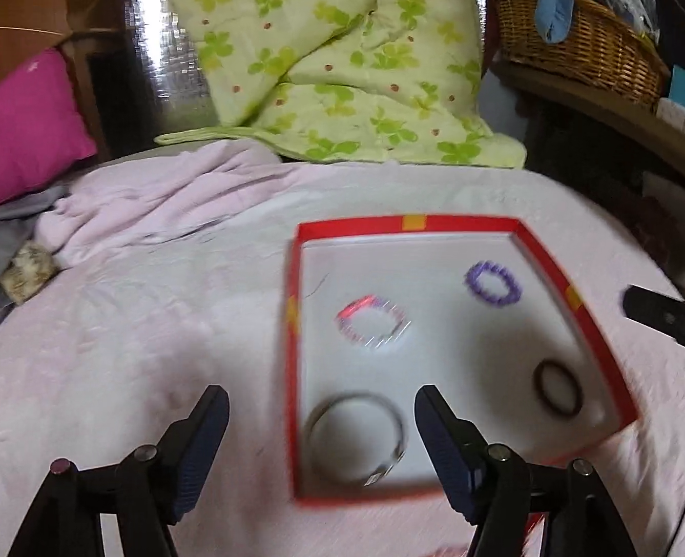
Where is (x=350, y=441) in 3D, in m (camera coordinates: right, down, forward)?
(0.006, 0.102, 0.180)

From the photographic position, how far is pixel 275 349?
0.798 feet

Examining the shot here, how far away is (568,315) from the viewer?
0.829ft

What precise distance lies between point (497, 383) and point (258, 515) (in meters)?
0.190

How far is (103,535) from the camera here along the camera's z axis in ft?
0.361

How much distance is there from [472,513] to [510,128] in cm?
115.8

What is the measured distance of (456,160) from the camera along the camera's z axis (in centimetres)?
56.8

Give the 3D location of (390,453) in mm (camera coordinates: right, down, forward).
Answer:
(31, 107, 173)

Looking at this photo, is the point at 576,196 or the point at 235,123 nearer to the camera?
the point at 576,196

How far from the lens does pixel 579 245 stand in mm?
370

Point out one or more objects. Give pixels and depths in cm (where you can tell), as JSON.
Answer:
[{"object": "dark brown ring", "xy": [558, 387]}, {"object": "green floral quilt", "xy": [340, 59], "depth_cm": 63.8}, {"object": "wicker basket", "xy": [576, 39]}, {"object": "silver bangle", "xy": [356, 438]}, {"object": "purple bead bracelet", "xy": [494, 285]}, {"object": "magenta pillow", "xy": [22, 131]}]

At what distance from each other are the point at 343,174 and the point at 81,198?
472 millimetres

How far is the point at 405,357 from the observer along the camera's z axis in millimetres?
228

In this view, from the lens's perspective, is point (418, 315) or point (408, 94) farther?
point (408, 94)

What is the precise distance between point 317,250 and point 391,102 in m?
0.531

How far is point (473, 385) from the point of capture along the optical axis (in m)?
0.208

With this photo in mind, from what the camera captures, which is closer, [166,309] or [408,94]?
[166,309]

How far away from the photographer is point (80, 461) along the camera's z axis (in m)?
0.148
